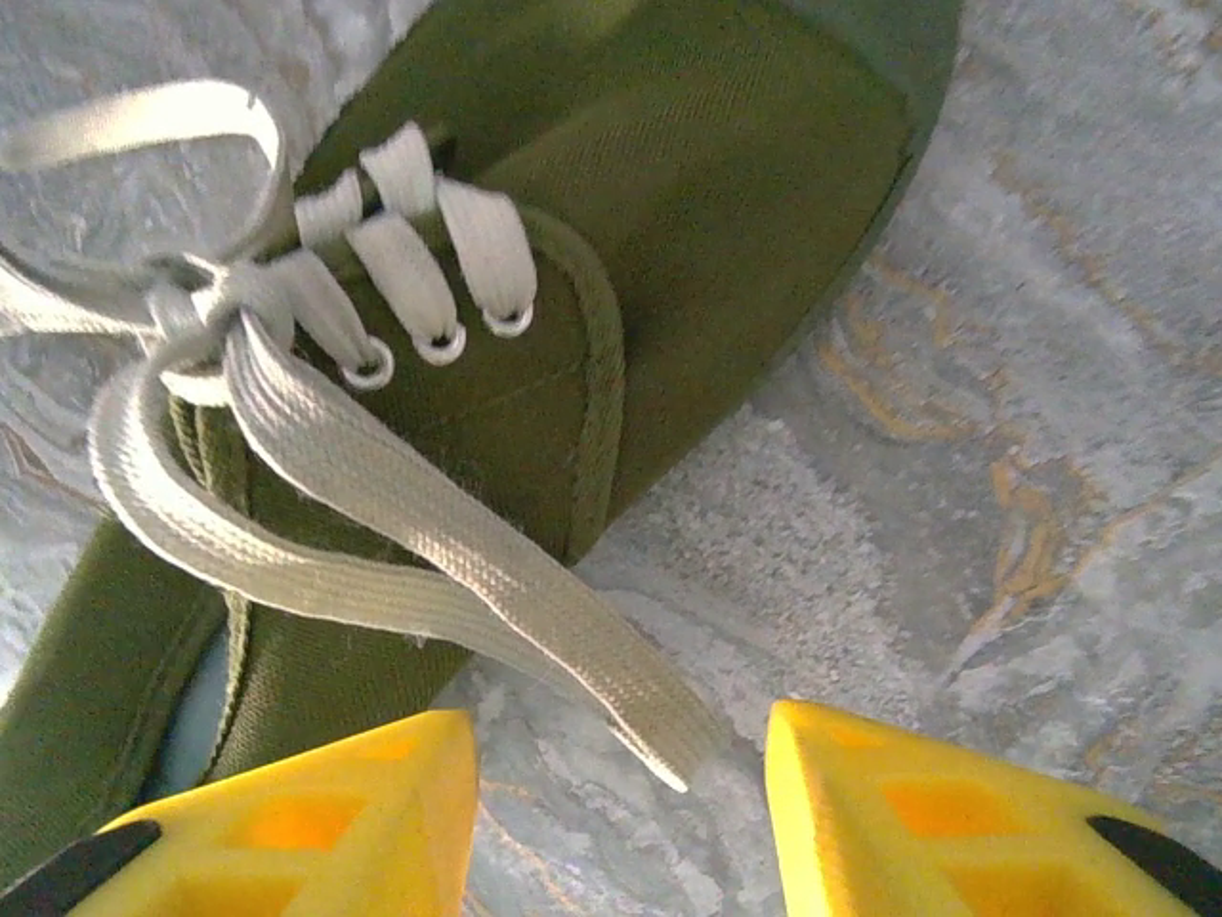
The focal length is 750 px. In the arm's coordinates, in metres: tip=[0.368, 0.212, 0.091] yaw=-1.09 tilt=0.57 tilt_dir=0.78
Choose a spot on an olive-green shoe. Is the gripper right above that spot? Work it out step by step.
Olive-green shoe: pixel (676, 172)
Going straight down, the gripper lands at: (639, 715)
Gap right in the picture ≈ 0.007 m
Gap up in the picture ≈ 0.084 m
Picture right, in the arm's axes = (cos(yaw), sin(yaw)) = (cos(-1.09), sin(-1.09)) = (0.462, -0.887)
Picture up, in the arm's axes = (-sin(yaw), cos(yaw)) = (0.887, 0.462)
Move = gap right × picture right + gap up × picture up = 0.007 × (0.462, -0.887) + 0.084 × (0.887, 0.462) = (0.078, 0.033) m
Goal = tip + move = (0.368, 0.212) + (0.078, 0.033) = (0.446, 0.245) m
Distance to move = √(0.078² + 0.033²) = 0.085 m
Lined up (within 0.02 m)? 0.085 ≥ 0.02, so no
